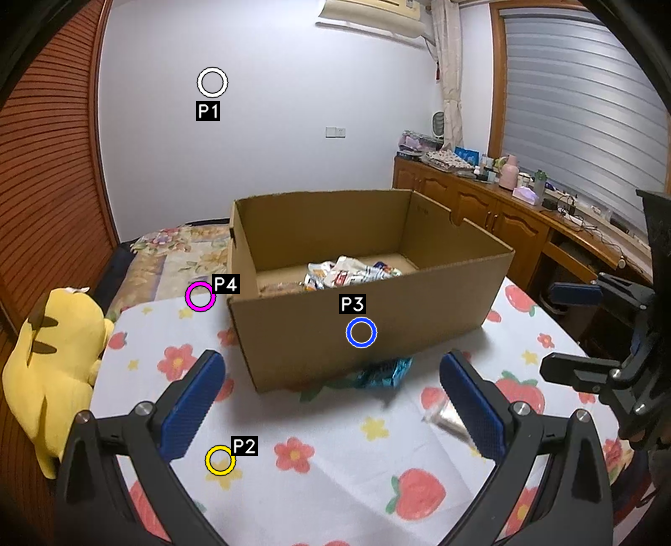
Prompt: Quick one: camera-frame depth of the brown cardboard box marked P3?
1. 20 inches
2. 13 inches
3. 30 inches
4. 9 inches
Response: 4

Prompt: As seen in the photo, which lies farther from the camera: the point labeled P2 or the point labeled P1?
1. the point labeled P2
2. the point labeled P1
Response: 2

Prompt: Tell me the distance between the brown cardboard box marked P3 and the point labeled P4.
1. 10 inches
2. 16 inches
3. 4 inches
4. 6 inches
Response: 1

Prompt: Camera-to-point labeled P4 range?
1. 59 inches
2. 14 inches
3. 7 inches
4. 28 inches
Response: 2

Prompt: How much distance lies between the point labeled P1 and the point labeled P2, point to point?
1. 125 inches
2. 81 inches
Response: 2

